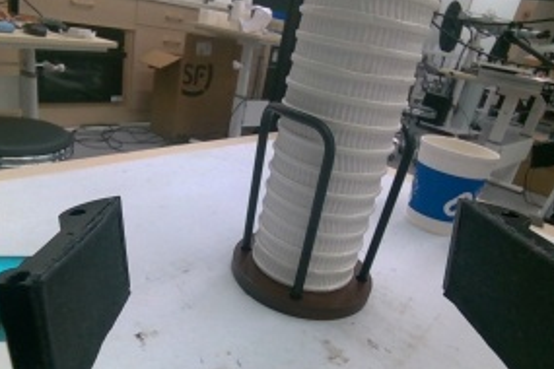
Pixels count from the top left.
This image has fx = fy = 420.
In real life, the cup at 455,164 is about 11.2 centimeters long.
